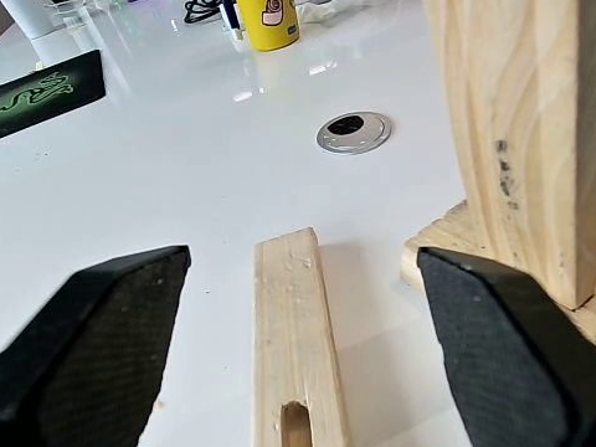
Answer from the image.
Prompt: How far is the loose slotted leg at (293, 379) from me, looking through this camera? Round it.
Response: 0.15 metres.

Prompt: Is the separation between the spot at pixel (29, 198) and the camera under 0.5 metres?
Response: Yes.

